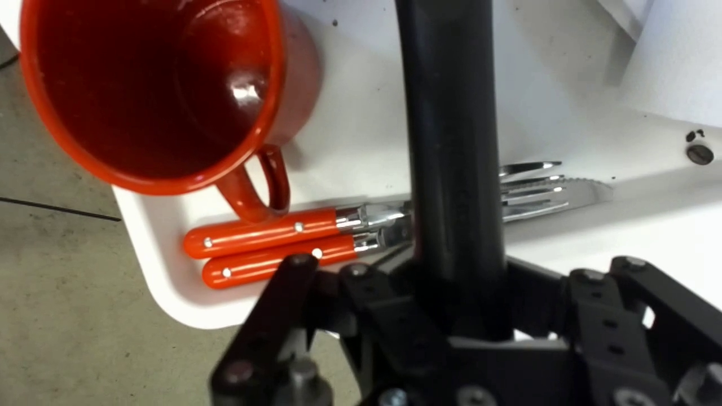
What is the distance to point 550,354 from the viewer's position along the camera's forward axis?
3.77 inches

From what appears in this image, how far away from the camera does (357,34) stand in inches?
7.89

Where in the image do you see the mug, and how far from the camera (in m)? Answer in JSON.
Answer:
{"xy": [170, 96], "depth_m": 0.209}

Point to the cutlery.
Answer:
[282, 225]

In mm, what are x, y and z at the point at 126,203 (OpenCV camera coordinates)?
(-118, 0, 209)

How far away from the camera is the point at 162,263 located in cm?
21.6

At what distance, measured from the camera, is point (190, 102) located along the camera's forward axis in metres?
0.218

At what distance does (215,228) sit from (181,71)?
0.273ft

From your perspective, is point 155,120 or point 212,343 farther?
point 212,343

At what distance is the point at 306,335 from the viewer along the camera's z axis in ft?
0.362

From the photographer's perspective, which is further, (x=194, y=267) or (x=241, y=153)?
(x=194, y=267)

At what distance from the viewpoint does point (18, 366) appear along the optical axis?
1.215 m

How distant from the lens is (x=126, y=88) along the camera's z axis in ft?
0.588

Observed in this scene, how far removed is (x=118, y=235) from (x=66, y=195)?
165 mm

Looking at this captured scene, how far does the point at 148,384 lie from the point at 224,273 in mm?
1206

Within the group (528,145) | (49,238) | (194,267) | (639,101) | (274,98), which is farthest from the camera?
(49,238)

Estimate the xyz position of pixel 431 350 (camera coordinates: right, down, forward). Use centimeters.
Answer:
(1.5, 3.1, 8.7)

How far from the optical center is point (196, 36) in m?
0.208

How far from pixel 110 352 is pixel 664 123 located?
4.518ft
